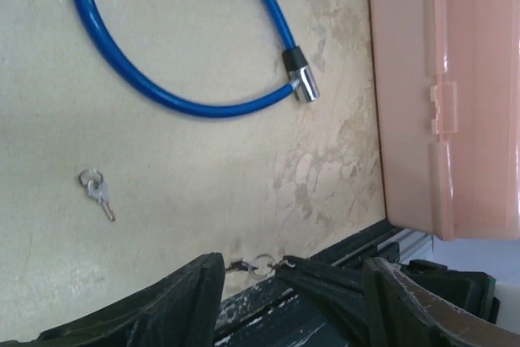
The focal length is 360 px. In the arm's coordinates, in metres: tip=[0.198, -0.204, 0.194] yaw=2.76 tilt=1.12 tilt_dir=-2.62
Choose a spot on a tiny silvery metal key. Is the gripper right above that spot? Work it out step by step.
Tiny silvery metal key: at (92, 178)
Going straight down, the gripper lands at: (95, 225)
Offset right in the image ≈ -0.002 m
Offset up in the image ≈ 0.035 m
Image right, in the arm's axes = (cos(yaw), sin(yaw)) = (cos(2.76), sin(2.76)) = (-0.928, 0.372)
Image up, in the arm's axes = (-sin(yaw), cos(yaw)) = (-0.372, -0.928)
Move = offset right × image right + offset up × image up = -0.002 × (-0.928, 0.372) + 0.035 × (-0.372, -0.928) = (-0.011, -0.033) m
New position = tip + move = (0.198, -0.204) + (-0.011, -0.033) = (0.187, -0.237) m
Distance to move = √((-0.011)² + (-0.033)²) = 0.035 m
Lined up (within 0.02 m)? 0.035 ≥ 0.02, so no
